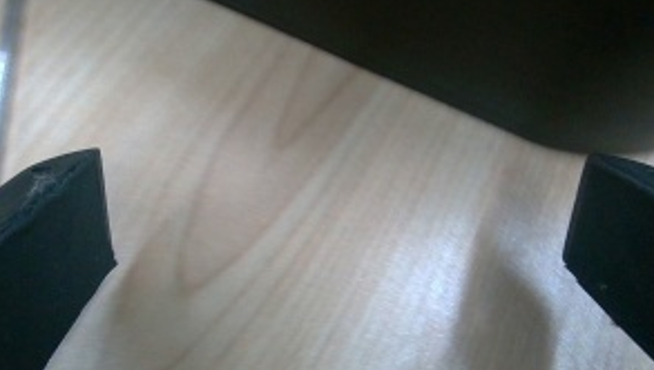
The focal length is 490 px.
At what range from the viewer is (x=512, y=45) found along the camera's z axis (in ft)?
0.320

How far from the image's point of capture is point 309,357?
0.098 m

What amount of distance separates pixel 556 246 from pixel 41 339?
0.102 meters

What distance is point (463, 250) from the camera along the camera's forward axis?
4.30 inches

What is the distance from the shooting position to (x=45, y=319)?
0.220 ft

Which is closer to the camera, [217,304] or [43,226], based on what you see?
[43,226]

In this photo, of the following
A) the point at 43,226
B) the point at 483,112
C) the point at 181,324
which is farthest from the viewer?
the point at 483,112

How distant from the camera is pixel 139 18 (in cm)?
12.6

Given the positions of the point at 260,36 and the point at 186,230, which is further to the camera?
the point at 260,36

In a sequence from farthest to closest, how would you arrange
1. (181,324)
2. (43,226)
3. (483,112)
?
1. (483,112)
2. (181,324)
3. (43,226)

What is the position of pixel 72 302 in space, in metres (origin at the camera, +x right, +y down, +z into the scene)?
(-0.039, 0.018, 0.073)

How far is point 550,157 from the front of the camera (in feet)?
0.394

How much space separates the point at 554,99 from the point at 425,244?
0.041 metres

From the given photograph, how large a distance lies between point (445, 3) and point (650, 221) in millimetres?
52

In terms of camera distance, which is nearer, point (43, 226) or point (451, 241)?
point (43, 226)

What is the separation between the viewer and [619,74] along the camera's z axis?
0.094 m

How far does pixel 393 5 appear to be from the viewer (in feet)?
0.335

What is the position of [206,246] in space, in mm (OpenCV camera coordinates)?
(-26, 13, 104)

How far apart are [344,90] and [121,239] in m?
0.064

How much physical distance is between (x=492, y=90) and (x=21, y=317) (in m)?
0.100

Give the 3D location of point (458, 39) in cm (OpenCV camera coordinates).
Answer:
(2.8, -3.1, 10.2)

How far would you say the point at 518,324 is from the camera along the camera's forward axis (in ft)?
0.342

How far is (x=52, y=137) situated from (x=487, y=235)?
10.4 cm
